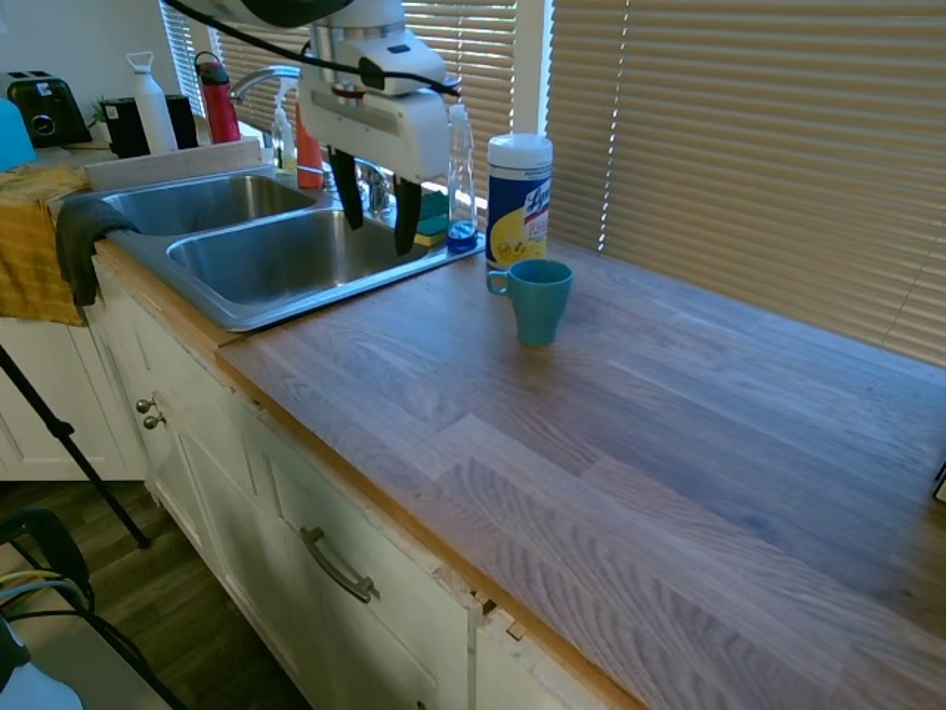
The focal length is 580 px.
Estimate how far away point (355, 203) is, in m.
0.660
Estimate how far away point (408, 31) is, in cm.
52.3
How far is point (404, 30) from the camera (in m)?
0.515
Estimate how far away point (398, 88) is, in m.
0.485
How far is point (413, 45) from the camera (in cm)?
50.9
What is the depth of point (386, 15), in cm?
49.4
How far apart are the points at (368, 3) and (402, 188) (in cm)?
15.7
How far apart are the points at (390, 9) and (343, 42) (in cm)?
4.9
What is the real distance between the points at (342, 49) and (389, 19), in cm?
5.0
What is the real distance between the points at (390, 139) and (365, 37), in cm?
8.5
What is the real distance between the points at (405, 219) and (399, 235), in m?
0.022
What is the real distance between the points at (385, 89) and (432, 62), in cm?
4.7
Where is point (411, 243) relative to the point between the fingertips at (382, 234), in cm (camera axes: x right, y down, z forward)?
3.6, 1.6, -2.9
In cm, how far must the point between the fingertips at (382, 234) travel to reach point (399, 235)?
5.2
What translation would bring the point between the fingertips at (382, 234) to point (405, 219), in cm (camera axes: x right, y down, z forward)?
3.3, -0.3, -5.8
